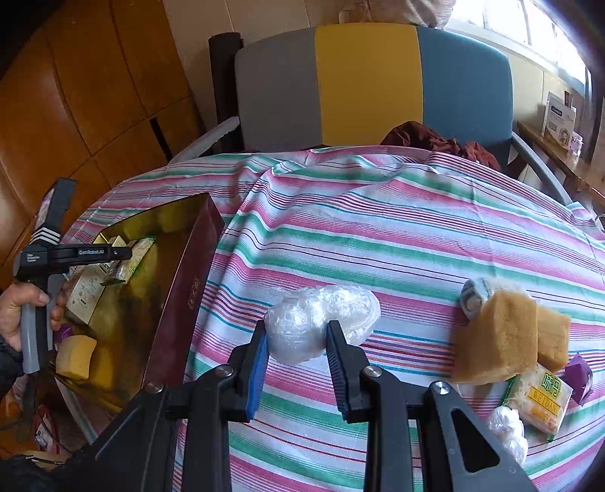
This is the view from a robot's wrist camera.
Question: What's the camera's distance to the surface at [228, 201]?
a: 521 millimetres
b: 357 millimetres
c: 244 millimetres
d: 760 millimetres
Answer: b

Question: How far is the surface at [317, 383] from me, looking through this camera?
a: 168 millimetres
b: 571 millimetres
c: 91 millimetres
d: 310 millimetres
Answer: a

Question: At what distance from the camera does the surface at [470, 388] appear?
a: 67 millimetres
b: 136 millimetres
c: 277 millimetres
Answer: b

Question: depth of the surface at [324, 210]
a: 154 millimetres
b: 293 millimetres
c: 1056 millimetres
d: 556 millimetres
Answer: b

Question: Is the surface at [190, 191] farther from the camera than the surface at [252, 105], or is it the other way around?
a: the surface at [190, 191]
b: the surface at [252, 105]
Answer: b

